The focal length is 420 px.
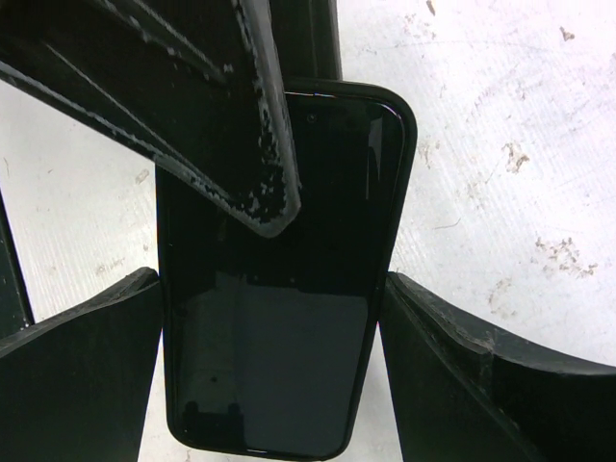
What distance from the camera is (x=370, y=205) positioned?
0.124 meters

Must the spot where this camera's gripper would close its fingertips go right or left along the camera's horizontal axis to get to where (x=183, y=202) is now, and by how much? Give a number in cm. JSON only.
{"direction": "left", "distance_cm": 2.4}

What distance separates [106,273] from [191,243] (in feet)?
0.627

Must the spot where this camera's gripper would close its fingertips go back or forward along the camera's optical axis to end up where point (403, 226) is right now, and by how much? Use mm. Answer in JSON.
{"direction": "forward", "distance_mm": 132}

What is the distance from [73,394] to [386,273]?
0.093 metres

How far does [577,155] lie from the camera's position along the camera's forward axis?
0.282 m

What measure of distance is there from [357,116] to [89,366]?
0.292 feet

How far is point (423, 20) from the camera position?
0.987ft

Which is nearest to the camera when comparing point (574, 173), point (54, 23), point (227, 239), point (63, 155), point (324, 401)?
point (54, 23)

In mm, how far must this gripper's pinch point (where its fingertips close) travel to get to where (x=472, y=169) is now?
191

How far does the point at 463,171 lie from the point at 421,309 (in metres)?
0.201

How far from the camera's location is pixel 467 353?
3.19 inches

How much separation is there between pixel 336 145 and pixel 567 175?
9.00 inches

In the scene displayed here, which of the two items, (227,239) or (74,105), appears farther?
(227,239)

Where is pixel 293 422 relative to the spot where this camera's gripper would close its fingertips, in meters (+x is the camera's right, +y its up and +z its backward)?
(0.008, -0.057, -0.014)

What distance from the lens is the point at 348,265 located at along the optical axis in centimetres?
13.2

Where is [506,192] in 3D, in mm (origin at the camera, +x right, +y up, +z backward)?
(129, 25, -281)

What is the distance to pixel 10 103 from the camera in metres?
0.309

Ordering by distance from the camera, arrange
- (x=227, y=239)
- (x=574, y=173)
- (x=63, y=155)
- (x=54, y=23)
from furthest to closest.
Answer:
1. (x=63, y=155)
2. (x=574, y=173)
3. (x=227, y=239)
4. (x=54, y=23)

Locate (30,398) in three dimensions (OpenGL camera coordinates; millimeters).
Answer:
(-44, -27, -63)

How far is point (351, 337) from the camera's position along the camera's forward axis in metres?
0.144

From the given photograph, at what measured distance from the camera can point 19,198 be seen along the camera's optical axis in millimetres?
298

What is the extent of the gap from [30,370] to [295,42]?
0.348 feet

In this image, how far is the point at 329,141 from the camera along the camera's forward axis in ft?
0.384

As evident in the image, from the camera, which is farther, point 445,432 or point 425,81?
point 425,81

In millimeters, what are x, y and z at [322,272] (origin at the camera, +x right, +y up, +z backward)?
(5, -13, -133)
